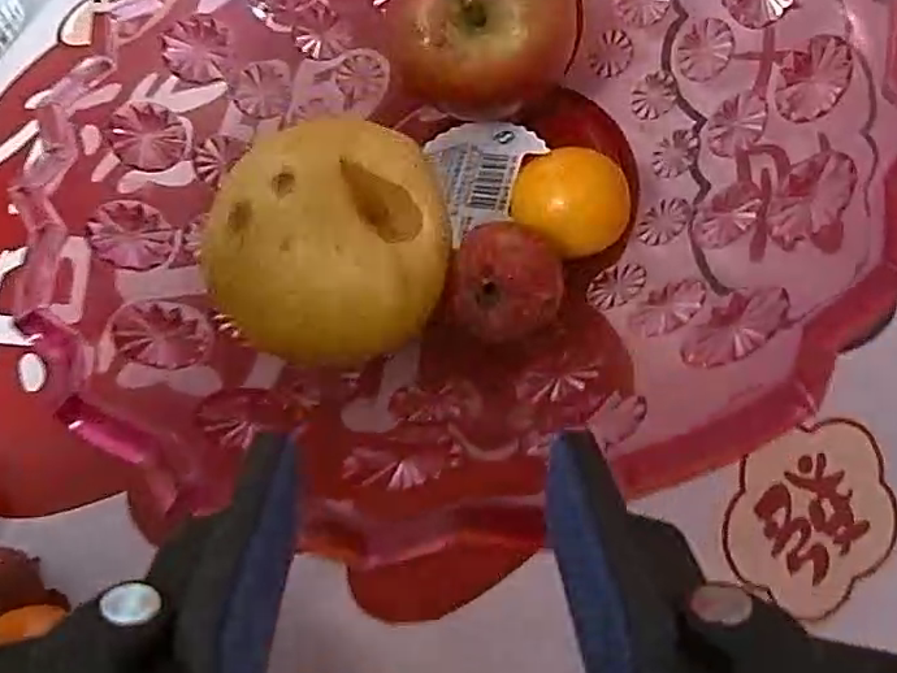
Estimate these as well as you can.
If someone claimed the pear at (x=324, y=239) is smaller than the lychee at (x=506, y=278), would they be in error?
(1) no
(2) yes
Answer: (2) yes
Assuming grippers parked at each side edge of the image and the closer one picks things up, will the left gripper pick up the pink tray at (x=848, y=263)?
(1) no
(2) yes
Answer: (1) no
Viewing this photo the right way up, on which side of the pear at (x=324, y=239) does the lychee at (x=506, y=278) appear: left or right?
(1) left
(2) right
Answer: (2) right
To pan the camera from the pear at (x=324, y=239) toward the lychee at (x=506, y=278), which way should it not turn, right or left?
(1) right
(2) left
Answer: (2) left
